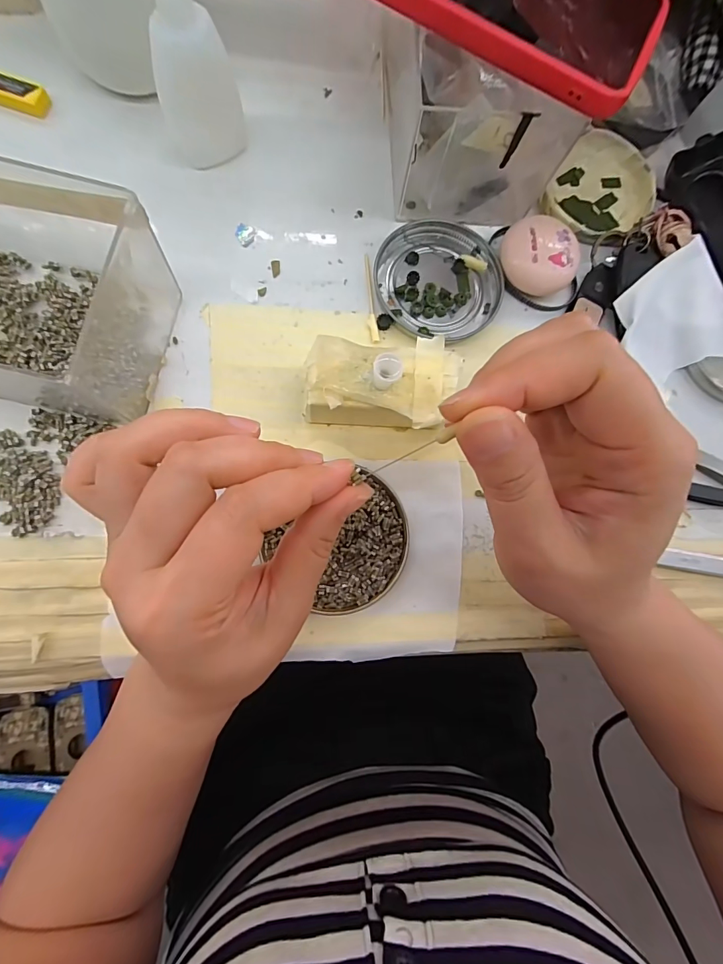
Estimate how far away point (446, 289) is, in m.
0.25
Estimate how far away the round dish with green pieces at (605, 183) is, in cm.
27.9
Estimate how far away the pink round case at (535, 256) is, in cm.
25.6
